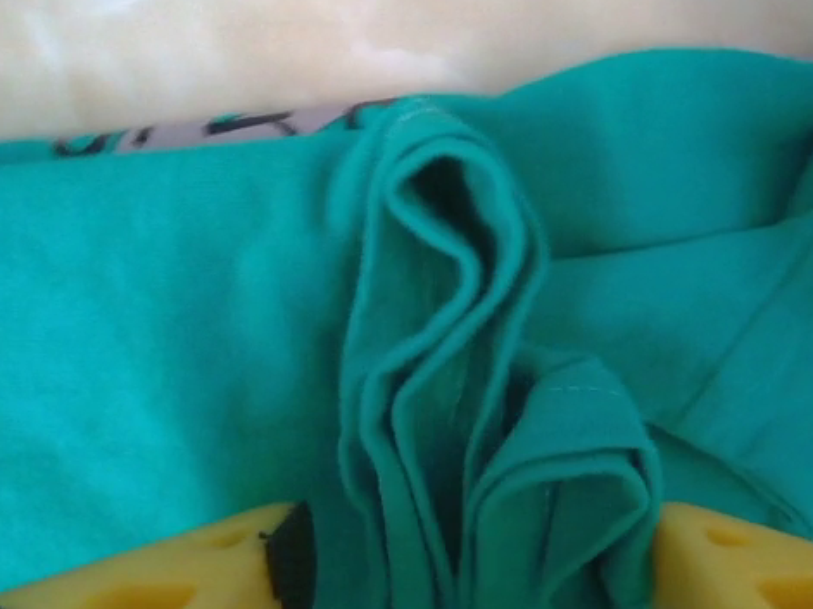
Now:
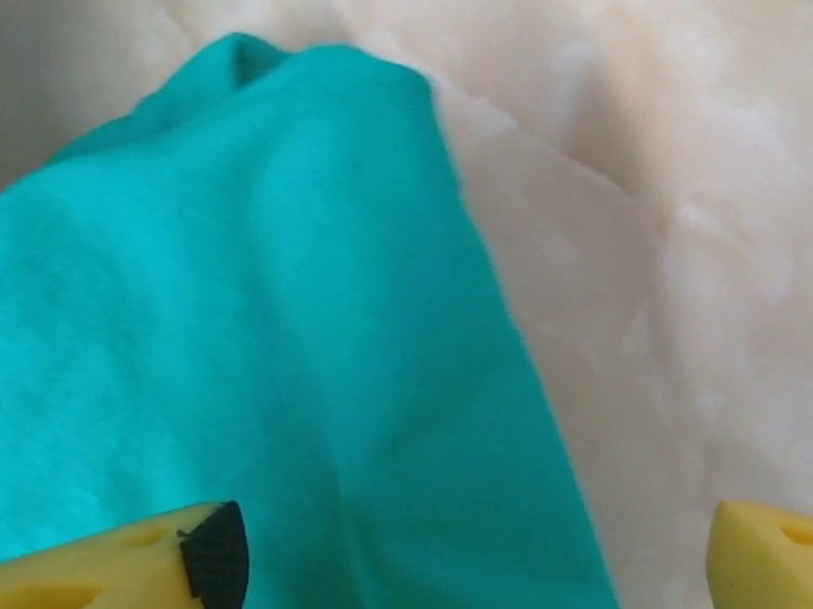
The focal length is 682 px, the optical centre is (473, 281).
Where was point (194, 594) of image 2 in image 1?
on the gripper
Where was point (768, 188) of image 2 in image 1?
hidden
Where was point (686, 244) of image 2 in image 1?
hidden
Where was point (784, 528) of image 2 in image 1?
on the gripper
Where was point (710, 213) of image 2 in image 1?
hidden
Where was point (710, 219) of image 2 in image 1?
hidden
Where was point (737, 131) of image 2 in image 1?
hidden
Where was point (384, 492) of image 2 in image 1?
out of view
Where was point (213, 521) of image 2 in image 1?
on the gripper
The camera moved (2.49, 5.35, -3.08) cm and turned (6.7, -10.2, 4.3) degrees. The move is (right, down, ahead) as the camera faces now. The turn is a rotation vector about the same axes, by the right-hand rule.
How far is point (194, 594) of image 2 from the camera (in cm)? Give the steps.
Same point in image 1: it moves with the camera, so can't triangulate
Estimated depth ≈ 7.9 cm
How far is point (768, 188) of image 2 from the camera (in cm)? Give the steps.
Same point in image 1: hidden, so can't triangulate
Estimated depth ≈ 16.1 cm
